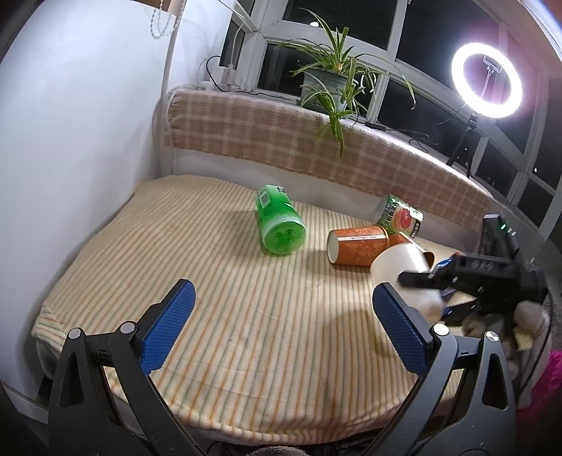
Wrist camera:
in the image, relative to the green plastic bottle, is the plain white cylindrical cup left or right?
Right
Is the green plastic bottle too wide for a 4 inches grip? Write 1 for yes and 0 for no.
0
